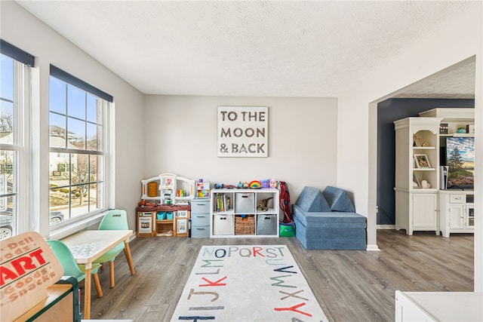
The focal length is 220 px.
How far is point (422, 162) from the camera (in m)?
4.152
